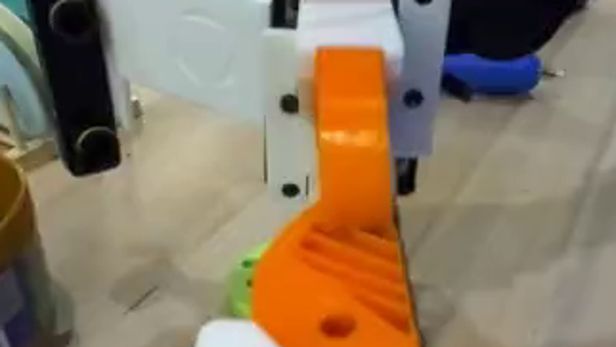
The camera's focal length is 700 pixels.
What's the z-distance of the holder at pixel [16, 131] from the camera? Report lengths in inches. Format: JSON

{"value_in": 23.6}

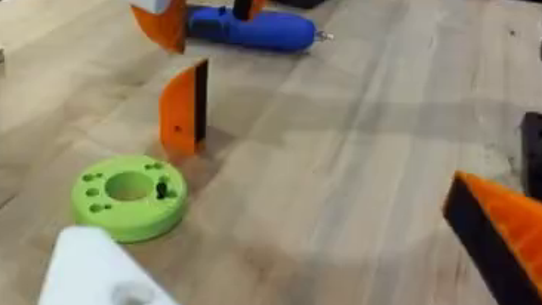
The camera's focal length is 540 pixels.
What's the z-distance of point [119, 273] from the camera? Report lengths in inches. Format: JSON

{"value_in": 5.4}

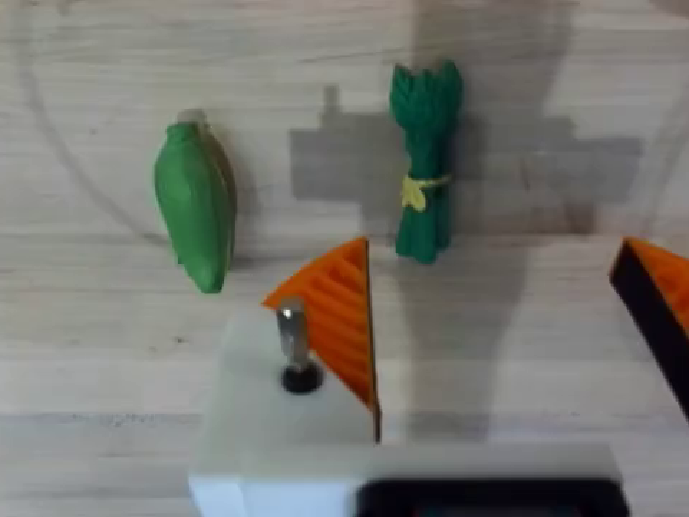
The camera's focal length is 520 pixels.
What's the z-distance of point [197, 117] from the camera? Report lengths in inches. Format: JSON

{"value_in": 10.9}

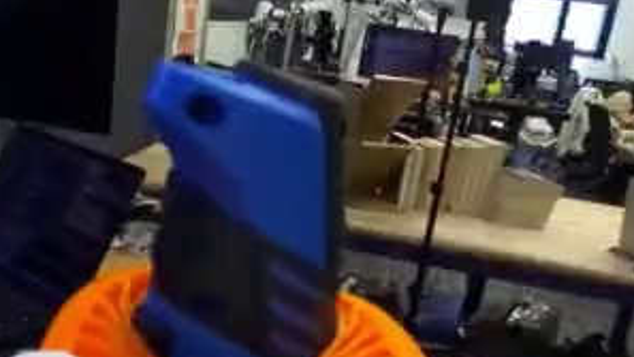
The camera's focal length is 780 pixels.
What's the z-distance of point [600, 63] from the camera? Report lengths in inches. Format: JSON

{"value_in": 240.6}

